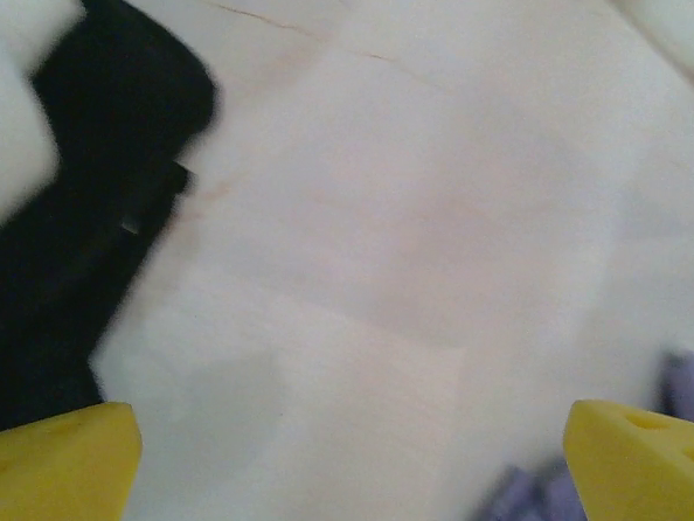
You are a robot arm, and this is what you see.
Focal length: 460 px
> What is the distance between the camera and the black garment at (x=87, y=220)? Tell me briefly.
The distance between the lens and the black garment at (x=87, y=220) is 10.5 cm.
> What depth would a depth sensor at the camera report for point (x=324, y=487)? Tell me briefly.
Measured from the camera, point (x=324, y=487) is 15.7 cm away.
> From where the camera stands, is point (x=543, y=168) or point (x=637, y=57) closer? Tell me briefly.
Comparing point (x=543, y=168) with point (x=637, y=57), the nearer to the camera is point (x=543, y=168).
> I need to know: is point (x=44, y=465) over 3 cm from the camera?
Yes.
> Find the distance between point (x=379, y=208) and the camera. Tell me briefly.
From the viewpoint of this photo, point (x=379, y=208) is 18.0 cm away.
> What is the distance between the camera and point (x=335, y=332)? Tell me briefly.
The camera is separated from point (x=335, y=332) by 16.5 cm.
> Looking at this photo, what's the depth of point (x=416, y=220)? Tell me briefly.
The estimated depth of point (x=416, y=220) from the camera is 18.9 cm.
